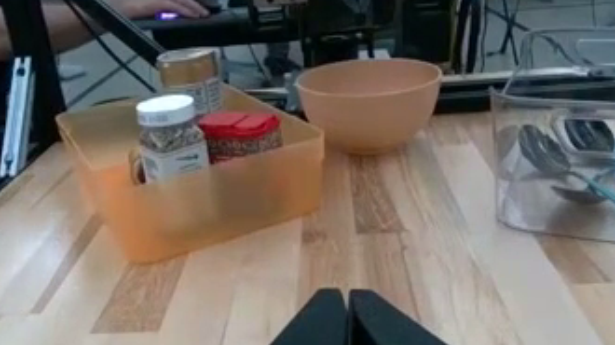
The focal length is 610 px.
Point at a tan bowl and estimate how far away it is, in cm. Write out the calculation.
Pixel: (369, 97)
Opposite edges: (304, 107), (435, 107)
Span in the image = 435 − 304 = 131 px
Actual span ≈ 13.0 cm
Distance from the camera = focal length × actual span / span in the image = 610 × 13.0 / 131 = 60.5 cm
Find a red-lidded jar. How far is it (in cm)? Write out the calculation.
Pixel: (241, 133)
Opposite edges: (207, 139), (278, 122)
Span in the image = √((278 − 207)² + (139 − 122)²) = 73 px
Actual span ≈ 5.9 cm
Distance from the camera = focal length × actual span / span in the image = 610 × 5.9 / 73 = 49.3 cm
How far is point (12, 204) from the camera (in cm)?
59.9
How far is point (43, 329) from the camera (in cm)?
40.3
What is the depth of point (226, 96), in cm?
64.0
